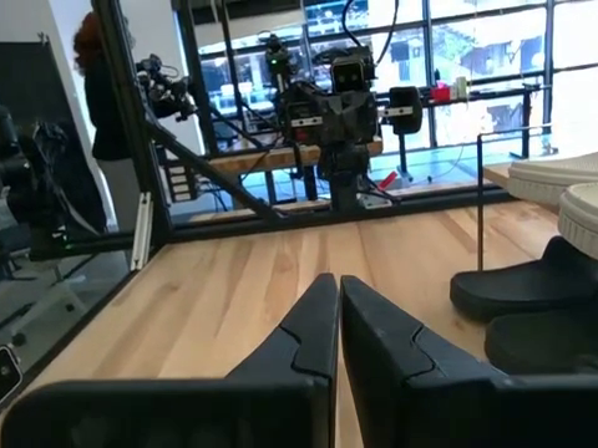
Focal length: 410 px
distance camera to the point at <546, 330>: 0.33 meters
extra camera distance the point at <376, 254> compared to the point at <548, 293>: 0.22 meters
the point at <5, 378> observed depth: 0.41 meters
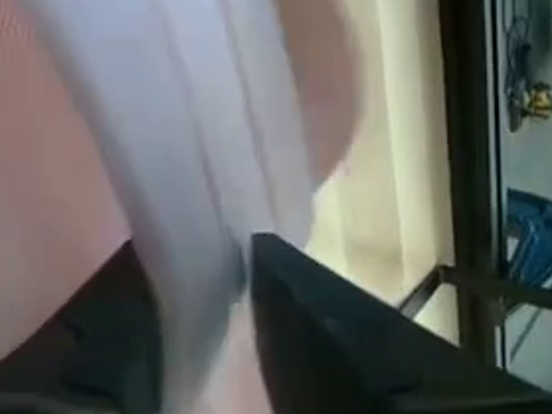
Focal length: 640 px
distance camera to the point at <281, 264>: 0.09 meters
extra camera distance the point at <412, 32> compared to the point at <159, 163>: 0.21 meters
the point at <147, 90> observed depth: 0.09 meters
